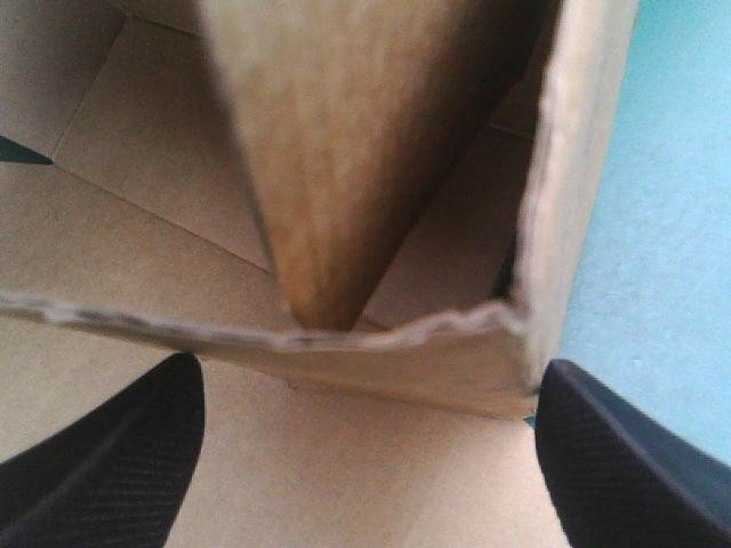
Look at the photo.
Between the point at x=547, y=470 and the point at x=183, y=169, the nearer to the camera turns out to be the point at x=547, y=470.
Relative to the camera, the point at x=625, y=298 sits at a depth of 22.6 cm.
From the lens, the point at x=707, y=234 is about 23.1 cm away.
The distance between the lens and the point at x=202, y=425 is 12.3 cm.
